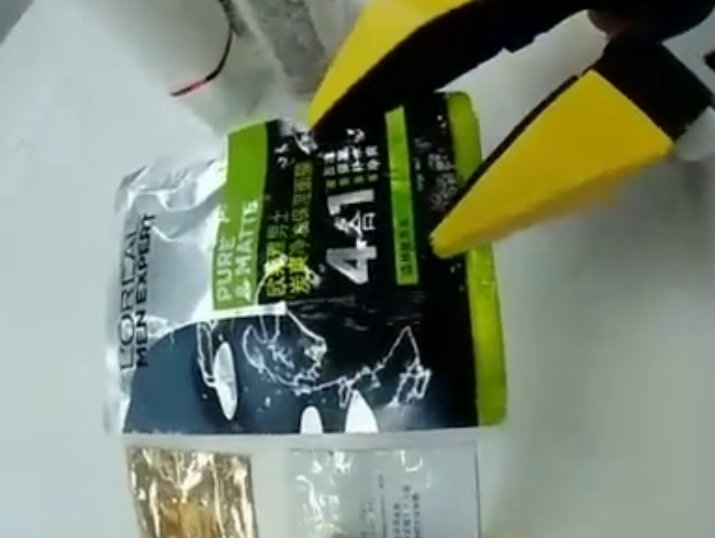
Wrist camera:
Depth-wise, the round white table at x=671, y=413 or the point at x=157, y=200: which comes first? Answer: round white table at x=671, y=413
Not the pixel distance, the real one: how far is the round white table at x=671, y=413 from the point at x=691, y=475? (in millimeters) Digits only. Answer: 26
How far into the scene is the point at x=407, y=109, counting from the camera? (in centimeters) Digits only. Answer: 14.0
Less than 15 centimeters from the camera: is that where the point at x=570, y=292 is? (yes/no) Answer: yes
